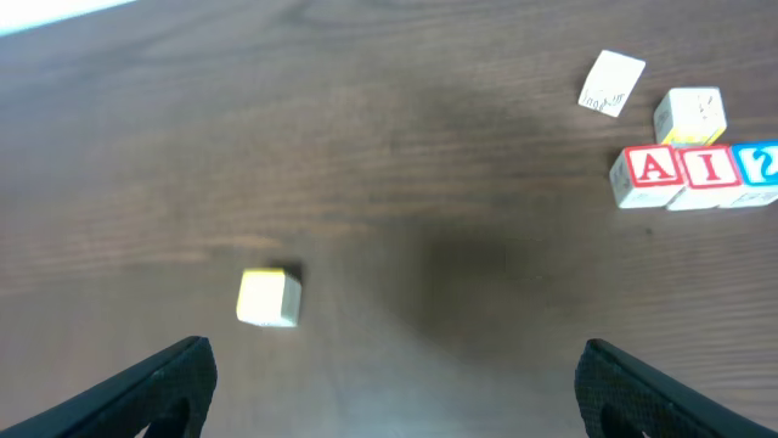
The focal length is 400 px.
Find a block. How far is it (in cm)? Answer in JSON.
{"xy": [612, 79], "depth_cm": 27.3}
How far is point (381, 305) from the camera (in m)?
0.271
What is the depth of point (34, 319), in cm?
31.4
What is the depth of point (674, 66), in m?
0.303
